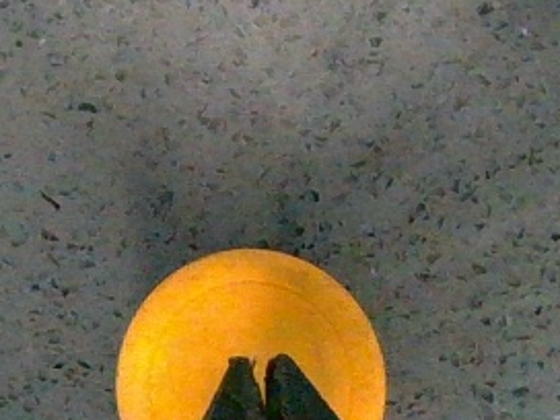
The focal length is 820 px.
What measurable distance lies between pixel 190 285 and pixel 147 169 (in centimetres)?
7.5

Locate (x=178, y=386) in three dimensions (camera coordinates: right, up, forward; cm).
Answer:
(-1.4, -2.3, 10.8)

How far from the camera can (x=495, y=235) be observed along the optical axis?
185 millimetres

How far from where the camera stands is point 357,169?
0.18 meters

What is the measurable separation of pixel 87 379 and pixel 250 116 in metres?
0.07

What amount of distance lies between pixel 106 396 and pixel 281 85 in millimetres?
79

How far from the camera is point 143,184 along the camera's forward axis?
181 mm

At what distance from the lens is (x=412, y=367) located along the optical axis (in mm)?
179

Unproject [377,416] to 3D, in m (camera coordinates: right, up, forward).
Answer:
(0.013, -0.027, 0.111)

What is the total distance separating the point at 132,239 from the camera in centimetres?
17.8

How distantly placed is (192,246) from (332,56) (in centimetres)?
5.4

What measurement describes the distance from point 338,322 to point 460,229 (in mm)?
81

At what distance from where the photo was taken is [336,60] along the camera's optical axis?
7.46 inches

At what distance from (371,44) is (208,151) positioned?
45 mm

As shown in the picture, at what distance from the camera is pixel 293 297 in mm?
111

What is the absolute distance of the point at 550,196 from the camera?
18.7 centimetres

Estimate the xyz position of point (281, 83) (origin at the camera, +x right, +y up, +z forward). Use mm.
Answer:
(0, 29, 188)

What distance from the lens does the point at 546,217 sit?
187 millimetres
